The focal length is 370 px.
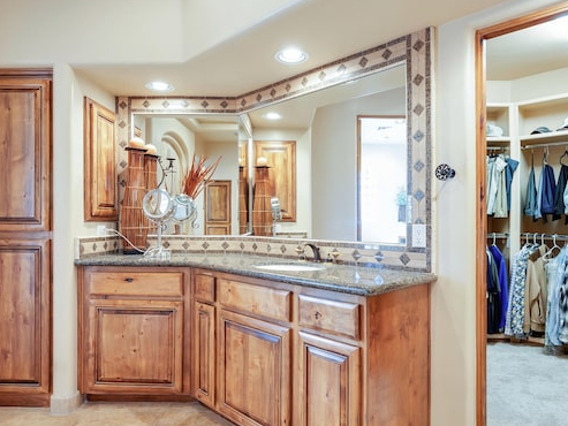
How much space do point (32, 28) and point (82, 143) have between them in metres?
0.72

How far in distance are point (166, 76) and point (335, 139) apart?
47.1 inches

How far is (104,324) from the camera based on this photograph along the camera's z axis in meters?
2.37

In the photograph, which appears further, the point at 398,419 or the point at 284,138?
the point at 284,138

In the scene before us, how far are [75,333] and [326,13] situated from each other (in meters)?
2.35

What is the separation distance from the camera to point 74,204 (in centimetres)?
238

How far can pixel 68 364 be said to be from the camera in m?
2.34

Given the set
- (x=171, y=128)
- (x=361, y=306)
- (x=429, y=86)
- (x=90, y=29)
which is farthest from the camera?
(x=171, y=128)

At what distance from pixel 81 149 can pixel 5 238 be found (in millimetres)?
717

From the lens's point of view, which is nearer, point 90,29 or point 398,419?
point 398,419

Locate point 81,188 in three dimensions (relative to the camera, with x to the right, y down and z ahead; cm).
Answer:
(-131, -16, 246)

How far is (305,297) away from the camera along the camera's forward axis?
5.34 feet

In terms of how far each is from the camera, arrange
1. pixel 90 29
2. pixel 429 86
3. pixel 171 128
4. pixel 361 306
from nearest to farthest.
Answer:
1. pixel 361 306
2. pixel 429 86
3. pixel 90 29
4. pixel 171 128

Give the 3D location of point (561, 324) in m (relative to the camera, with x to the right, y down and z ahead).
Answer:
(2.25, 0.90, 2.91)

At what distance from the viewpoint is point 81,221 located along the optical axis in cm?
247

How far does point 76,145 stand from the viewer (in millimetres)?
2403

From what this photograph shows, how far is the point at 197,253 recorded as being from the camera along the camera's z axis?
112 inches

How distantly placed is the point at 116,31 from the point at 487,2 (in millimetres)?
2027

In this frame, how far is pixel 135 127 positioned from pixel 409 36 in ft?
6.84

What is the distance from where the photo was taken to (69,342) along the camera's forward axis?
234cm

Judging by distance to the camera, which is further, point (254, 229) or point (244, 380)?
point (254, 229)

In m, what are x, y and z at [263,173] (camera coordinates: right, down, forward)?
(-0.15, -0.29, 2.74)

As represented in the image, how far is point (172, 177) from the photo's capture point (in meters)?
2.89
